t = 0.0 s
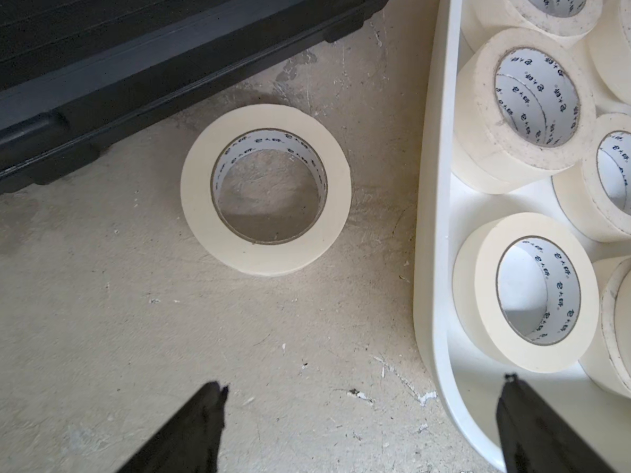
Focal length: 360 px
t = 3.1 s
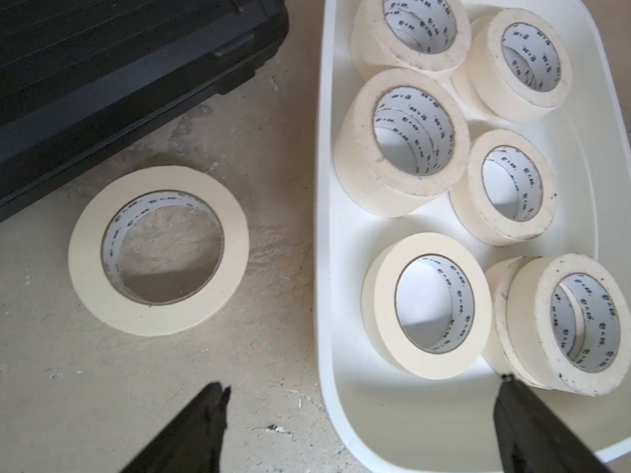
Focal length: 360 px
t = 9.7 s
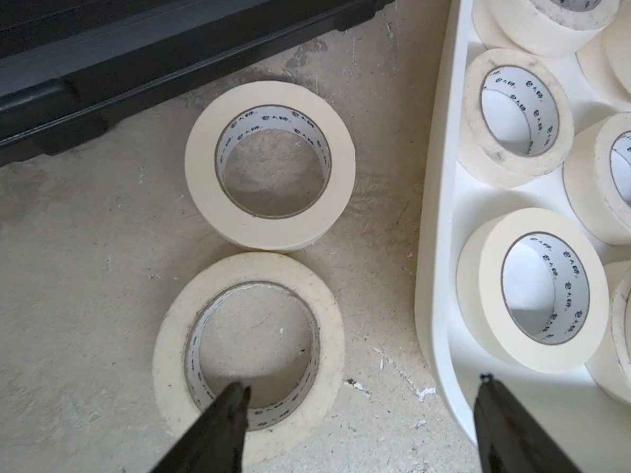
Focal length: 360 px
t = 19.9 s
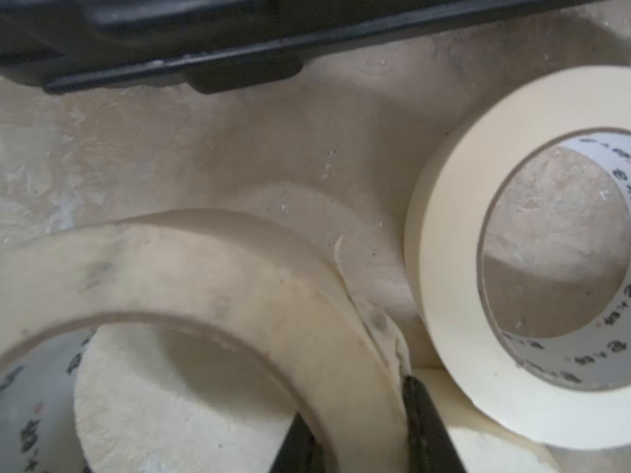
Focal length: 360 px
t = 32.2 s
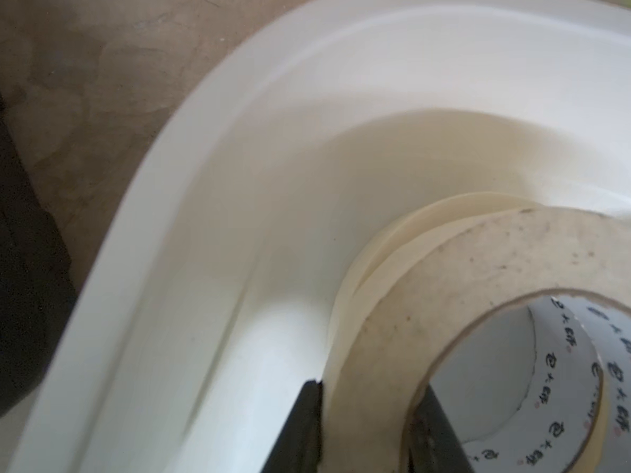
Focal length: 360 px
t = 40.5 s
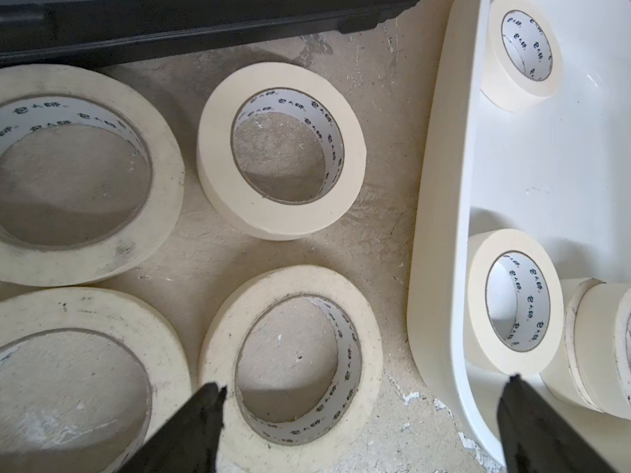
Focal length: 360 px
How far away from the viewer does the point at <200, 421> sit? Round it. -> The point at <200, 421> has a depth from the camera of 0.09 meters.
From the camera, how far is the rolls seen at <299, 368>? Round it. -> Seen from the camera, the rolls seen at <299, 368> lie at a depth of 0.27 meters.
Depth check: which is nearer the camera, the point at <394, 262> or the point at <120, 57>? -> Between the point at <394, 262> and the point at <120, 57>, the lens is nearest to the point at <120, 57>.
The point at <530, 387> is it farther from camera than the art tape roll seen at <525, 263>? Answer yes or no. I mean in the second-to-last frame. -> Yes.
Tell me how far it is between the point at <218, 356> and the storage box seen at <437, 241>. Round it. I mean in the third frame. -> The point at <218, 356> and the storage box seen at <437, 241> sit about 0.17 meters from each other.
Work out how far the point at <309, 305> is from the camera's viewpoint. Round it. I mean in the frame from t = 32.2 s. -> The camera is separated from the point at <309, 305> by 0.15 meters.
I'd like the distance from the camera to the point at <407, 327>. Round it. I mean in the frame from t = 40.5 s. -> In camera coordinates, the point at <407, 327> has a depth of 0.28 meters.
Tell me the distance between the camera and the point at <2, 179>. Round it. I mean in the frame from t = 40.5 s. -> In camera coordinates, the point at <2, 179> has a depth of 0.23 meters.
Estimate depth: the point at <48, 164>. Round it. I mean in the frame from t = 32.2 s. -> The depth of the point at <48, 164> is 0.16 meters.
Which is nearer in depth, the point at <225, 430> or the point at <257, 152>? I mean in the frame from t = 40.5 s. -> Comparing how far the point at <225, 430> and the point at <257, 152> are from the camera, the nearer is the point at <225, 430>.
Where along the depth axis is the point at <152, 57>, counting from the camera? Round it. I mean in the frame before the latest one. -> The point at <152, 57> has a depth from the camera of 0.16 meters.
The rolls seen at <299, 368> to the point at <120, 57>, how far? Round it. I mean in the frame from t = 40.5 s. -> Measured in 3D, the distance from the rolls seen at <299, 368> to the point at <120, 57> is 0.22 meters.
